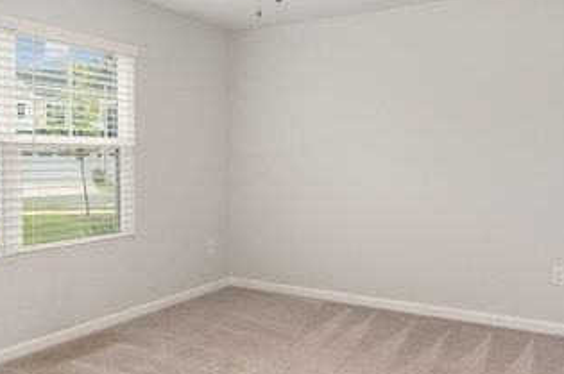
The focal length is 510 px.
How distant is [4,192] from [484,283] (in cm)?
339

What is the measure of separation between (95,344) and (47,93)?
1731 mm

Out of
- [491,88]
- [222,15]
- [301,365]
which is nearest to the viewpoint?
[301,365]

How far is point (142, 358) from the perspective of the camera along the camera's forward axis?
3.32 metres

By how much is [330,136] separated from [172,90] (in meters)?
1.42

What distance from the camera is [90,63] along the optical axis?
382 centimetres

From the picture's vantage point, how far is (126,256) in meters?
4.10

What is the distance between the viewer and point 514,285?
3.69 meters

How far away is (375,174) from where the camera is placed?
4.27m

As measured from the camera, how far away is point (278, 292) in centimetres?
482

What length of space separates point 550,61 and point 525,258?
1434mm

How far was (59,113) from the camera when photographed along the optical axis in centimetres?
367

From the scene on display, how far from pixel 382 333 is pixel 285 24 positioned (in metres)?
2.84

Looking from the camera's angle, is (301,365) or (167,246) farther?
(167,246)

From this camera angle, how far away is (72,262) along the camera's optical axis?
12.3ft

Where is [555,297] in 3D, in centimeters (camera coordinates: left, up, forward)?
(-197, -79, 354)

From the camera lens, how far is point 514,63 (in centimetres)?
360

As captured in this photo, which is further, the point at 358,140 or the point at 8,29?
the point at 358,140

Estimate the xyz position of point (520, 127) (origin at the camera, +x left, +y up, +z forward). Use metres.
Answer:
(-1.76, 0.44, 3.61)

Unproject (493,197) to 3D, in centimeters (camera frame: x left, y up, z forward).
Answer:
(-160, -8, 374)

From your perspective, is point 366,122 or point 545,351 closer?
point 545,351

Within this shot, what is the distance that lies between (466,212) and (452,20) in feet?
4.90

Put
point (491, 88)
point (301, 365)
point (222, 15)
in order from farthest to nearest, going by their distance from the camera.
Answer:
1. point (222, 15)
2. point (491, 88)
3. point (301, 365)
